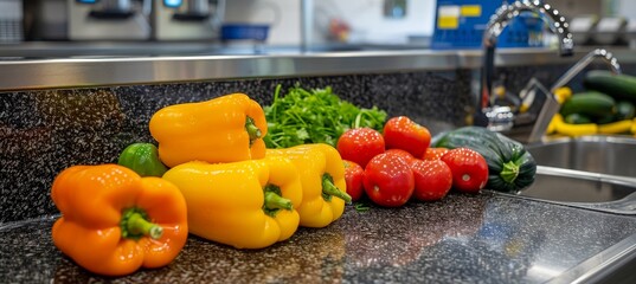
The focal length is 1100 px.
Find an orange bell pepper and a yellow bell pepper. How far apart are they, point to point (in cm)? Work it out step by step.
Orange bell pepper: at (117, 219), depth ~ 72.8 cm
Yellow bell pepper: at (241, 200), depth ~ 77.7 cm
Gap across the image ~ 7.9 cm
Depth gap = 77.7 - 72.8 = 4.9 cm
Straight-line distance = sqrt(gap across the image**2 + depth gap**2) = sqrt(7.9**2 + 4.9**2) = 9.3 cm
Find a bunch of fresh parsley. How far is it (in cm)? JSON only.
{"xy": [314, 117], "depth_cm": 98.8}
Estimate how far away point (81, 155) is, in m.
0.898
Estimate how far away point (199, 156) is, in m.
0.823
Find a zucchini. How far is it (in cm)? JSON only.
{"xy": [496, 156], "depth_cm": 101.4}
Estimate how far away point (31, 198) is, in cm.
87.5
